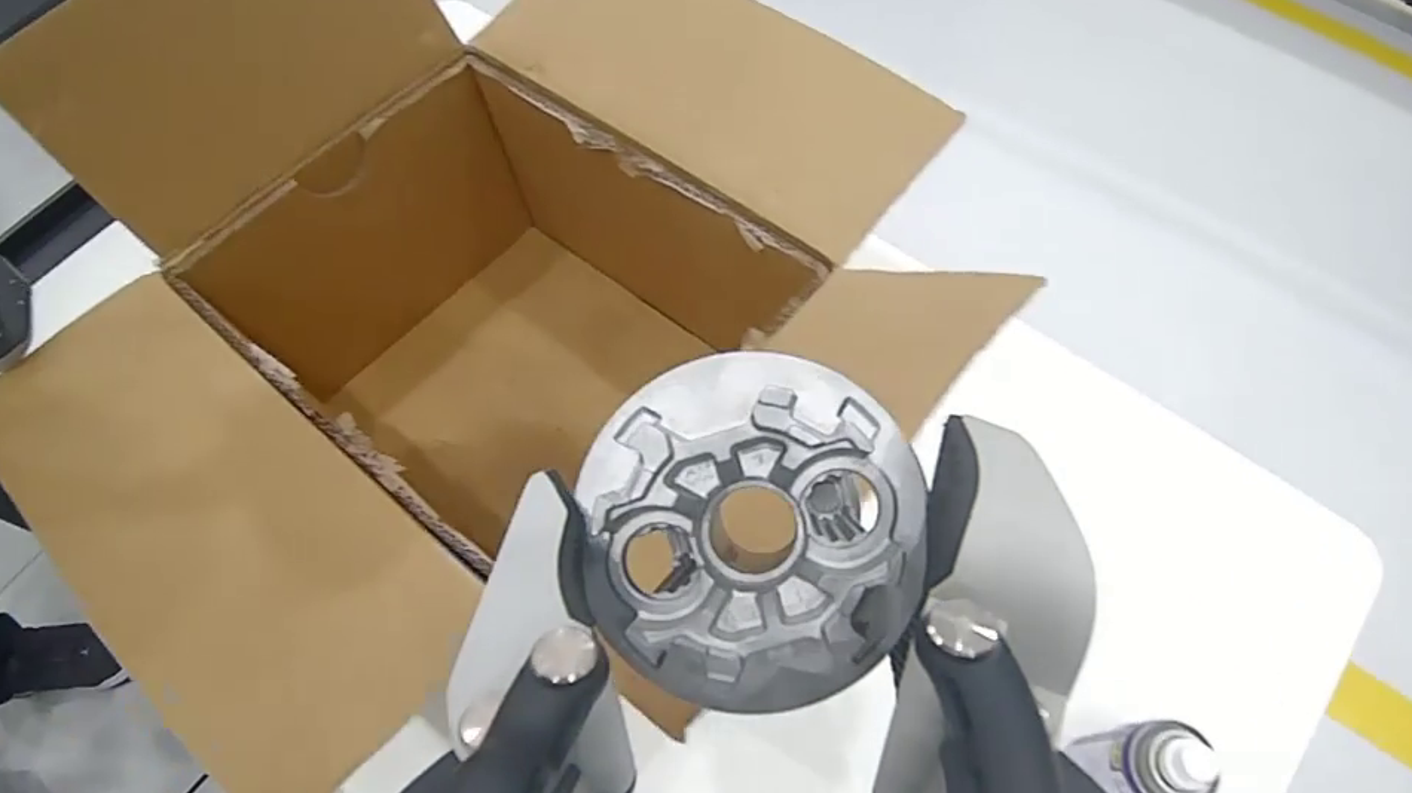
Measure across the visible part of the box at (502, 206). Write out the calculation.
Actual span: about 46.9 cm
Opposite edges: (21, 510), (794, 23)
Span in the image = sqrt((794 - 21)^2 + (510 - 23)^2) = 914 px
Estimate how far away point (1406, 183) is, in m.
1.520
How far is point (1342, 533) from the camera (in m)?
0.479
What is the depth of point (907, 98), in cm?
40.7
